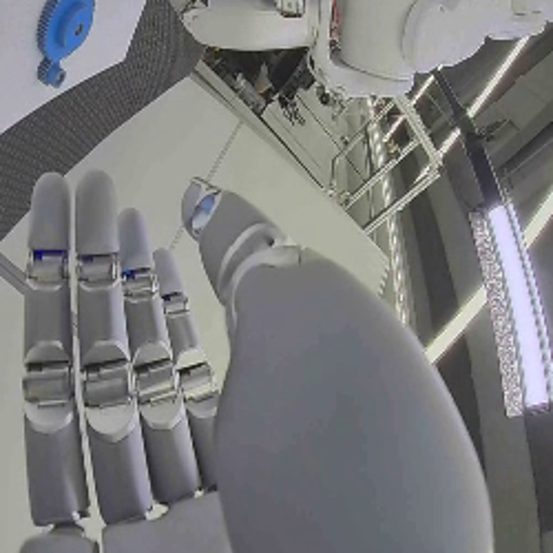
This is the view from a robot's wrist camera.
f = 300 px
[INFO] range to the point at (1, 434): 78.5 cm
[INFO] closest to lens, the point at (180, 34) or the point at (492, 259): The point at (180, 34)
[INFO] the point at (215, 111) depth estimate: 133.4 cm
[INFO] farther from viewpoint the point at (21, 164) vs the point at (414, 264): The point at (414, 264)
